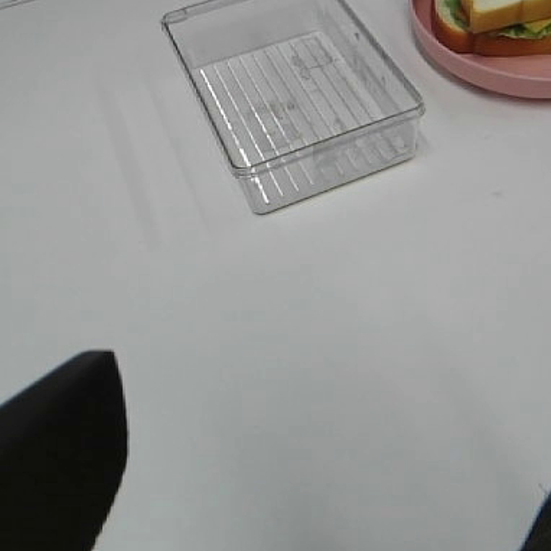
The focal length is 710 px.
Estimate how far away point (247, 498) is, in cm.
35.2
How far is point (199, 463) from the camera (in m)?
0.365
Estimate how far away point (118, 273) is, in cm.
44.7
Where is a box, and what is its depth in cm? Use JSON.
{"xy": [309, 104], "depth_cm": 54.3}
